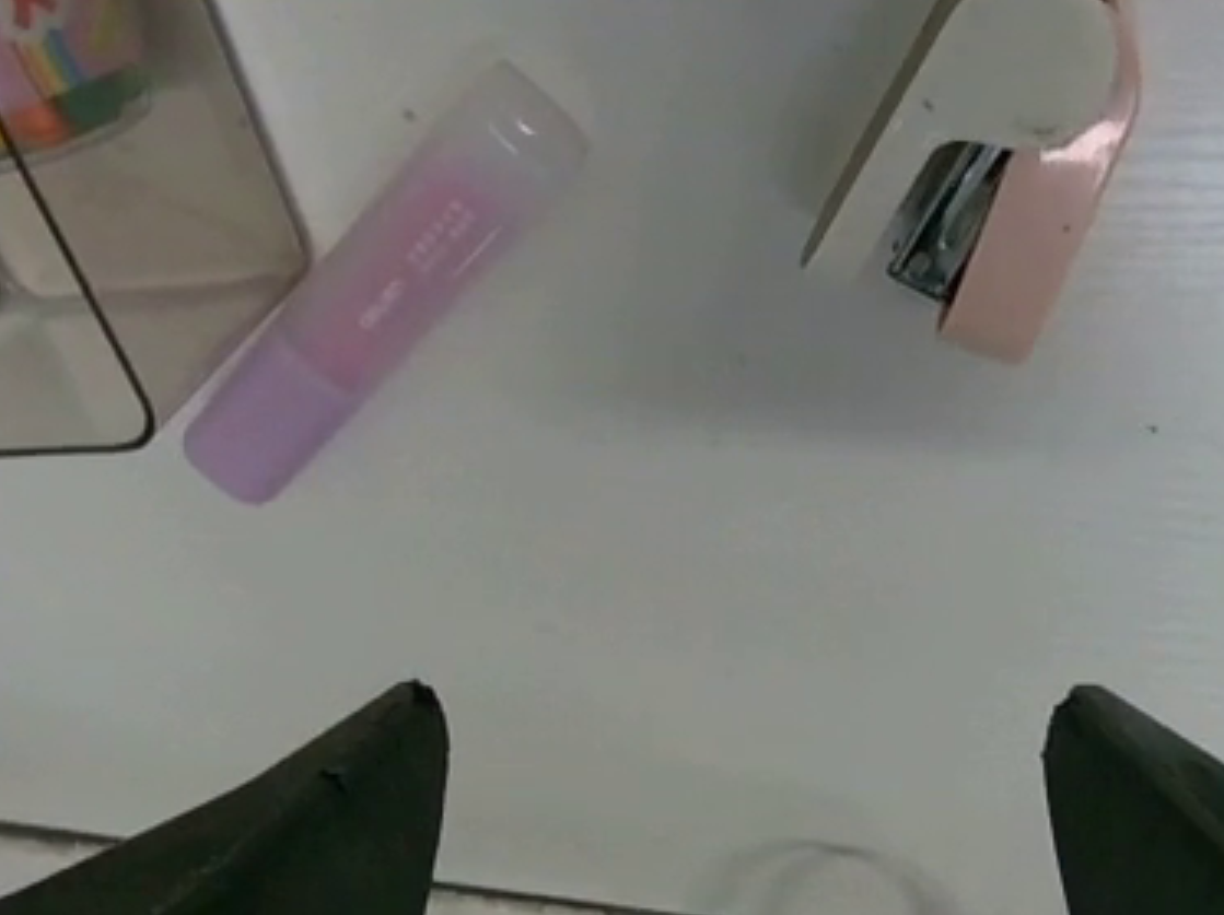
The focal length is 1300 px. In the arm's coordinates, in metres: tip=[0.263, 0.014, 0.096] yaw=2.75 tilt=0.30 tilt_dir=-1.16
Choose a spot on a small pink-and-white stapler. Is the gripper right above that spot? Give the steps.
Small pink-and-white stapler: at (982, 165)
Spot straight below the gripper: (879, 273)
Offset right in the image: about 0.018 m
Offset up in the image: about 0.030 m
Image right, in the arm's axes = (cos(yaw), sin(yaw)) = (cos(2.75), sin(2.75)) = (-0.924, 0.382)
Image up, in the arm's axes = (-sin(yaw), cos(yaw)) = (-0.382, -0.924)
Move = offset right * image right + offset up * image up = 0.018 * (-0.924, 0.382) + 0.030 * (-0.382, -0.924) = (-0.028, -0.021) m
Goal = tip + move = (0.263, 0.014) + (-0.028, -0.021) = (0.235, -0.007) m
Distance to move = sqrt((-0.028)^2 + (-0.021)^2) = 0.035 m
Lined up (within 0.02 m)? 0.035 >= 0.02, so no
